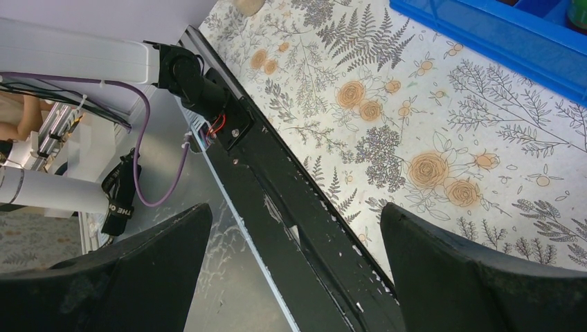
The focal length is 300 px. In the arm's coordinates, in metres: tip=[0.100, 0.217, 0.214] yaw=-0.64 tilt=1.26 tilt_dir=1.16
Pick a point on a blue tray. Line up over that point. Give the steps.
Blue tray: at (520, 34)
Where the gripper would land: (412, 237)
Gap right in the picture: about 0.121 m
Gap up in the picture: about 0.147 m
Picture right, in the arm's axes = (cos(yaw), sin(yaw)) = (cos(-0.64), sin(-0.64)) = (0.802, -0.597)
Picture up, in the arm's axes = (-sin(yaw), cos(yaw)) = (0.597, 0.802)
Move = gap right * picture right + gap up * picture up = 0.121 * (0.802, -0.597) + 0.147 * (0.597, 0.802) = (0.185, 0.046) m
Goal = tip + move = (0.100, 0.217) + (0.185, 0.046) = (0.285, 0.263) m
Distance to move = sqrt(0.185^2 + 0.046^2) = 0.191 m
Already lined up (within 0.02 m)? 0.191 >= 0.02, so no
